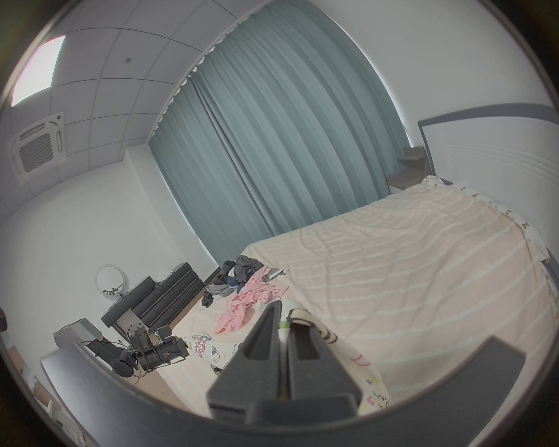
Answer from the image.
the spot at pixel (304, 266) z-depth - 0.85 m
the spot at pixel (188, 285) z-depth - 2.21 m
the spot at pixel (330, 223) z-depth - 1.18 m
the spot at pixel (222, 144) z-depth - 1.63 m
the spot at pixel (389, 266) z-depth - 0.51 m
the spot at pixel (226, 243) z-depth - 2.42 m
